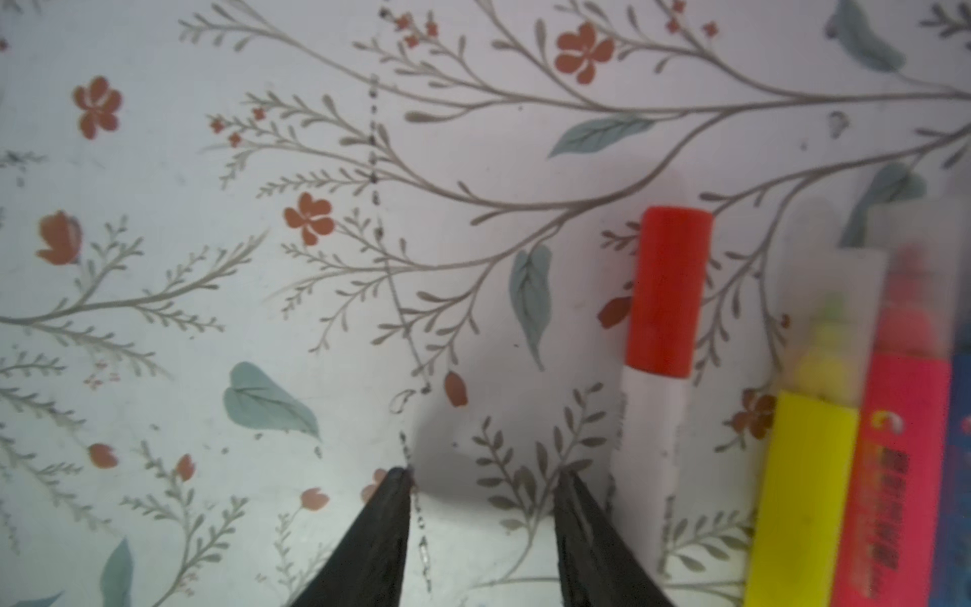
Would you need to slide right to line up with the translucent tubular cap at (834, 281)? Yes
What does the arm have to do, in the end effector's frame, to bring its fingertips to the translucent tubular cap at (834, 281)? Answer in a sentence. The TCP reaches the translucent tubular cap at (834, 281) after a tool-frame translation of 0.097 m right, 0.049 m up and 0.021 m forward.
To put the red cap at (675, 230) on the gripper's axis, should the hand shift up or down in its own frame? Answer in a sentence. In the end effector's frame, pointing straight at the red cap at (675, 230) requires the gripper to move up.
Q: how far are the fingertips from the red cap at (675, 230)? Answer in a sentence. The separation between the fingertips and the red cap at (675, 230) measures 0.081 m.
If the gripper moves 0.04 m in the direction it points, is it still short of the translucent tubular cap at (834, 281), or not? No
